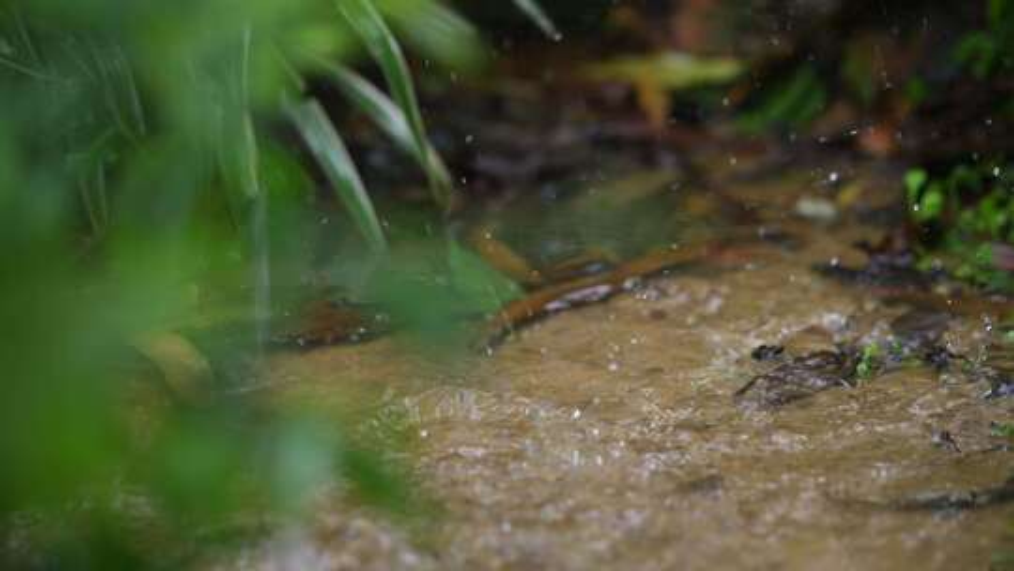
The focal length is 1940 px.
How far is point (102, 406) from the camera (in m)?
0.626
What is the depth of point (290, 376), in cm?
109.2
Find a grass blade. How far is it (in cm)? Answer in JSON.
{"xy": [338, 168], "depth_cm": 116.4}
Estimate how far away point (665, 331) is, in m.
1.173
